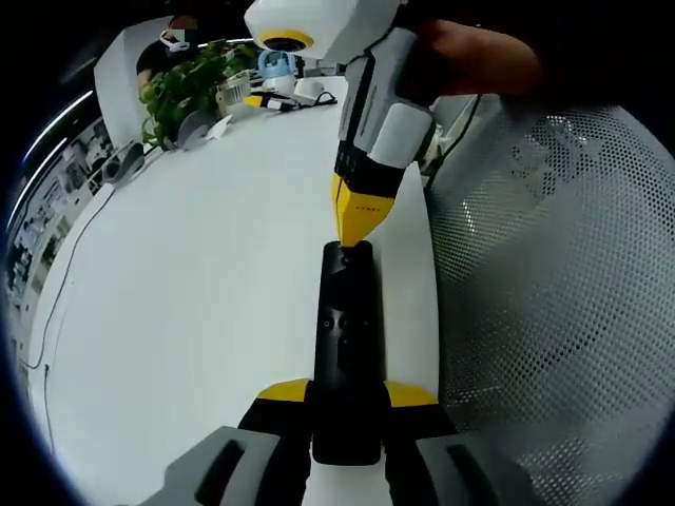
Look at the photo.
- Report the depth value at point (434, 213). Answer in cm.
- Roughly 20.1 cm.
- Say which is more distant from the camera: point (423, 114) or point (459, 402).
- Point (459, 402).
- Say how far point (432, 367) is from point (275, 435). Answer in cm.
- Roughly 10.4 cm.
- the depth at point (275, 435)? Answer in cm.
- Roughly 5.5 cm.
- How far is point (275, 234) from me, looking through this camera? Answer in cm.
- Roughly 18.9 cm.
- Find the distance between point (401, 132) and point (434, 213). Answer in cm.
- Roughly 13.9 cm.
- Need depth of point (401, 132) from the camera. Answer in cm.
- Roughly 7.6 cm.
